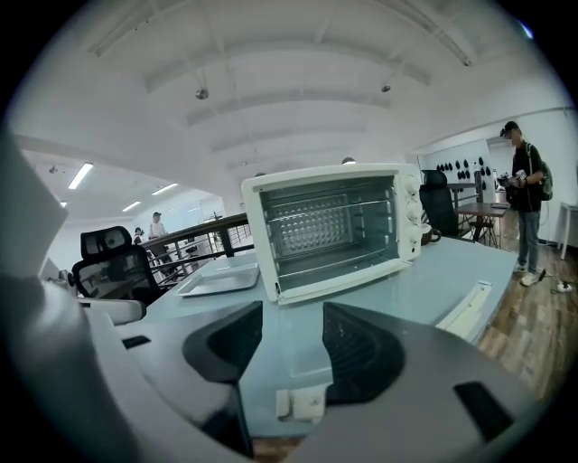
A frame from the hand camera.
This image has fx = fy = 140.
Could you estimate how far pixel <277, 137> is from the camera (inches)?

approx. 147.0 in

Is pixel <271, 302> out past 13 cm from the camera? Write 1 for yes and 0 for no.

1

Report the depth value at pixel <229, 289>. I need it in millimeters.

approx. 382 mm

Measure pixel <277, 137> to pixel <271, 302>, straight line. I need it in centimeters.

approx. 471.9 cm

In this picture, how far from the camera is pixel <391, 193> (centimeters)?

approx. 28.9 cm

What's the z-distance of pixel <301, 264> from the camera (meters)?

approx. 0.455 m

